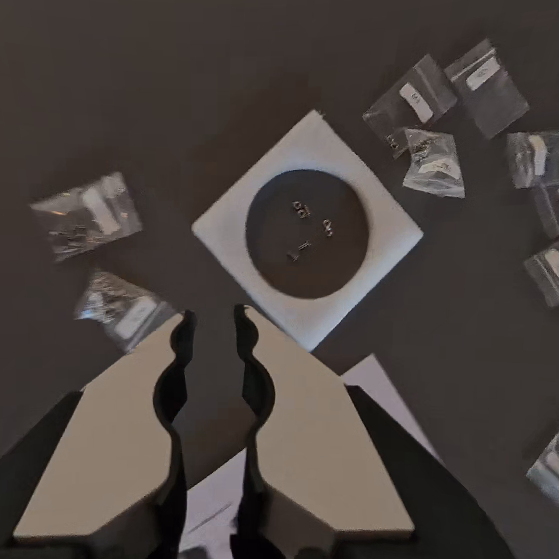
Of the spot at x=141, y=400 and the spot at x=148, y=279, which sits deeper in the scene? the spot at x=148, y=279
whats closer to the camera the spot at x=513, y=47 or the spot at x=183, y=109 the spot at x=183, y=109
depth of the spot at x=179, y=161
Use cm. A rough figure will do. approx. 27 centimeters
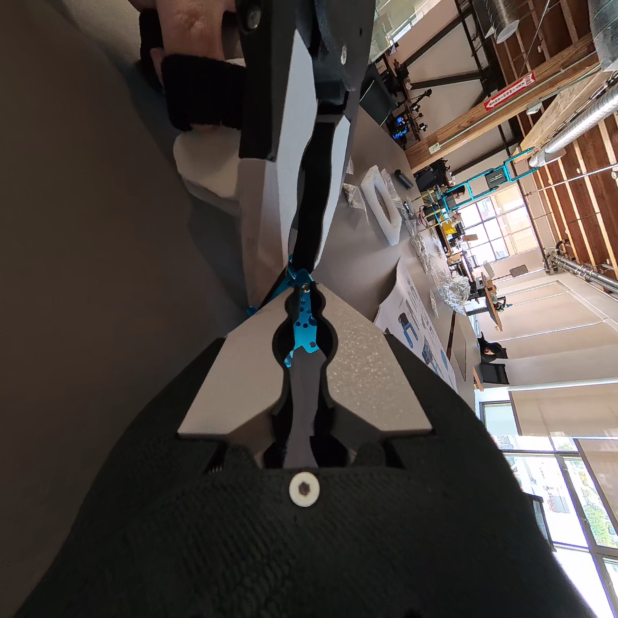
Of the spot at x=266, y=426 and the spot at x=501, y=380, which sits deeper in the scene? the spot at x=501, y=380
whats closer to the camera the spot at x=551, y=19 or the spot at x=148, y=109 the spot at x=148, y=109
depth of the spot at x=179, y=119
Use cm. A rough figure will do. approx. 11 centimeters
